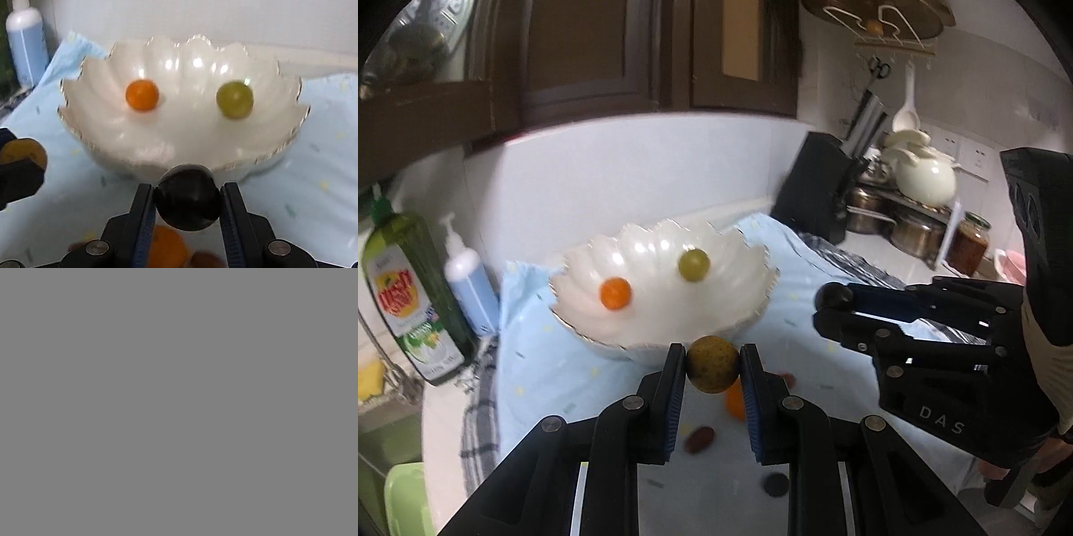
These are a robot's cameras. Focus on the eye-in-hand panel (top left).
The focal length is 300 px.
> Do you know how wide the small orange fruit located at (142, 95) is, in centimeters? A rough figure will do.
4
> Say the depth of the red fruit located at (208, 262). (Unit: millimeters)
217
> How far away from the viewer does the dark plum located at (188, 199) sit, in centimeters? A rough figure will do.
11
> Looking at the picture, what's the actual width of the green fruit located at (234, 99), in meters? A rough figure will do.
0.05
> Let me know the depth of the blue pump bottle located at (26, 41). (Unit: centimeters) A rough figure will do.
39
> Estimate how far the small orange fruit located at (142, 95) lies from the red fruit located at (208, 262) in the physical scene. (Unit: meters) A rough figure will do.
0.23
